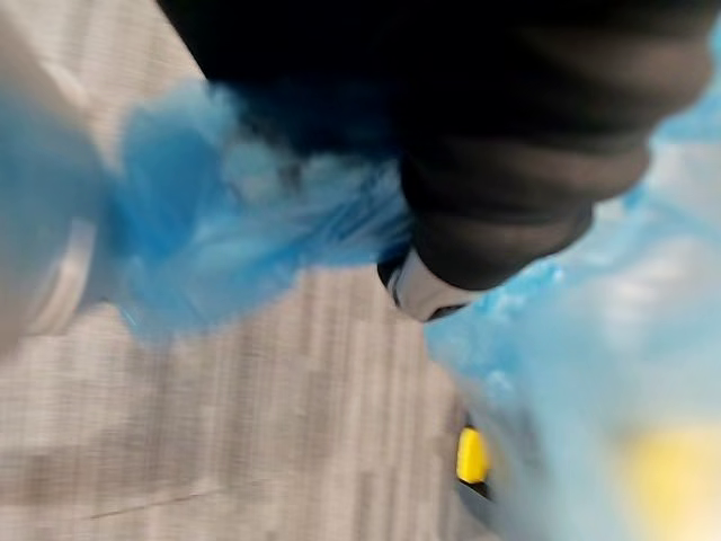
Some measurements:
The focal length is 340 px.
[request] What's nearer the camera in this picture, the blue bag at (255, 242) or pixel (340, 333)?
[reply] The blue bag at (255, 242)
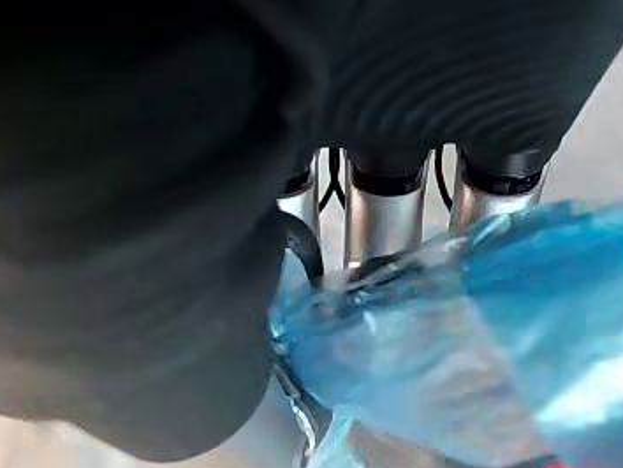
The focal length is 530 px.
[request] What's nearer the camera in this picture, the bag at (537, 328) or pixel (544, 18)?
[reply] Pixel (544, 18)
